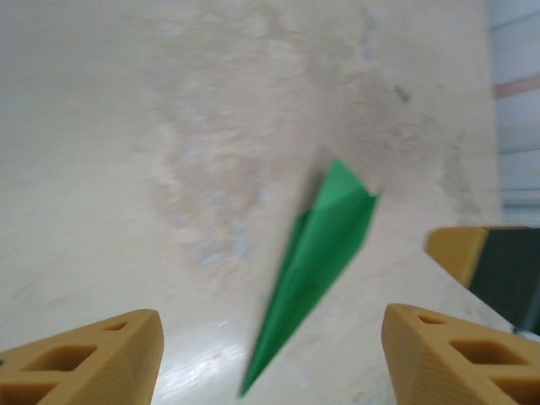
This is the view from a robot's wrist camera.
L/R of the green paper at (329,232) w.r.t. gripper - Right
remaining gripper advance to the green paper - 18 cm
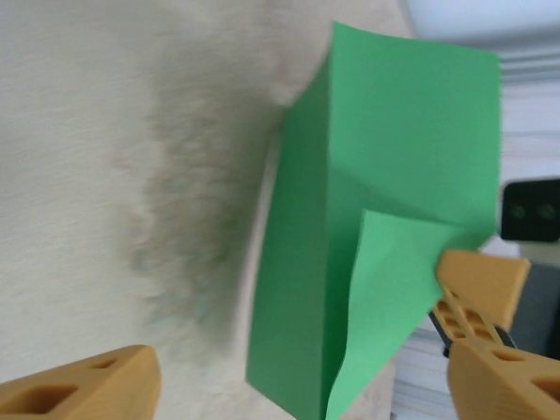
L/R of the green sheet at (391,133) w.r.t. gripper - Right
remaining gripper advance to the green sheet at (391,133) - 12 cm
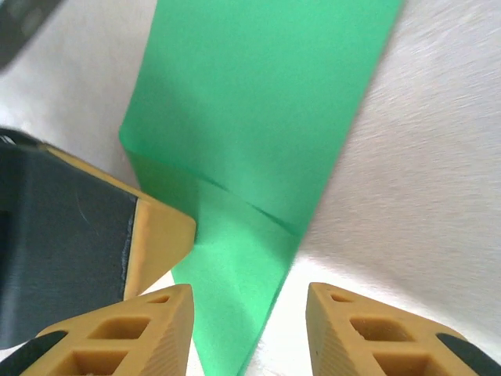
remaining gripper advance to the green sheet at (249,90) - 6 cm
